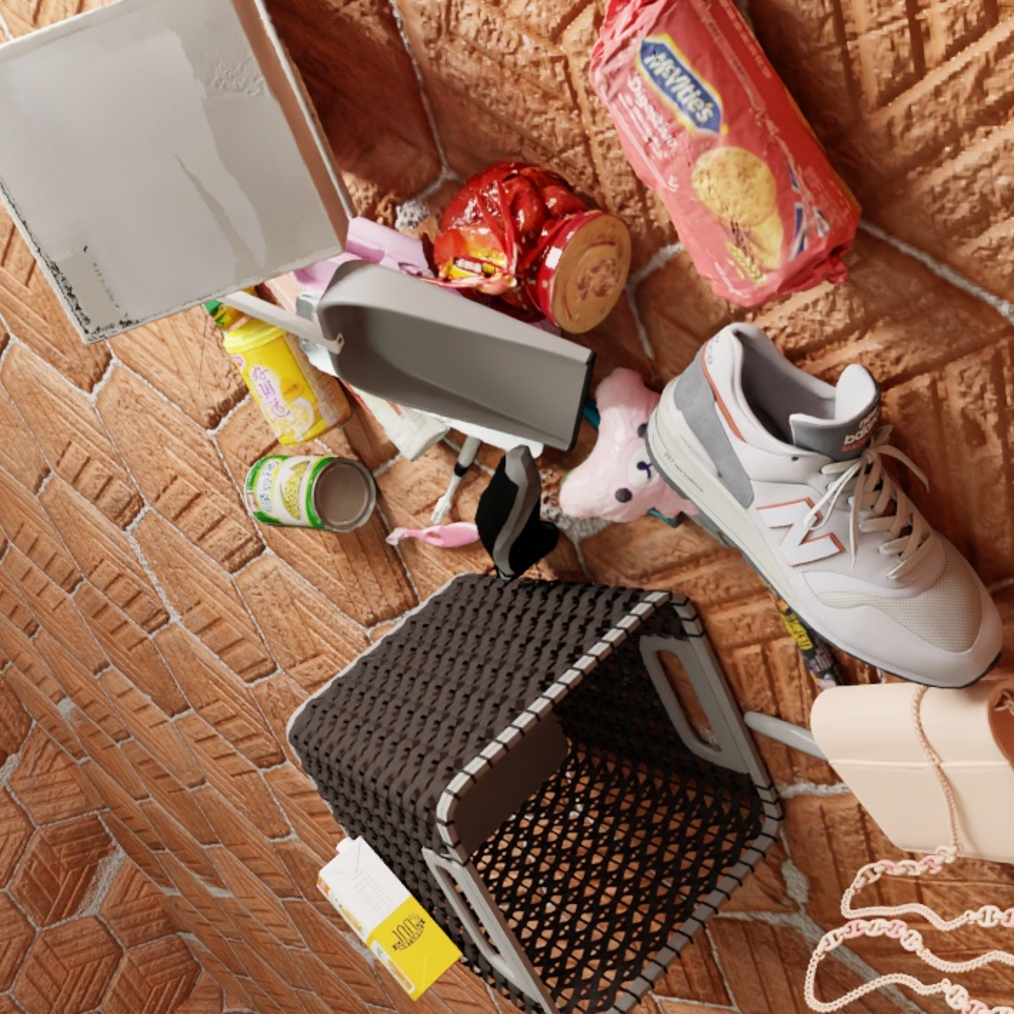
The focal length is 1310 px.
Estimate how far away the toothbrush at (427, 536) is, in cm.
111.8
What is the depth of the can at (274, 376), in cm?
106.6
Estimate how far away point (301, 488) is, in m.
1.138
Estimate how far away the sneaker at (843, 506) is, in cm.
70.1
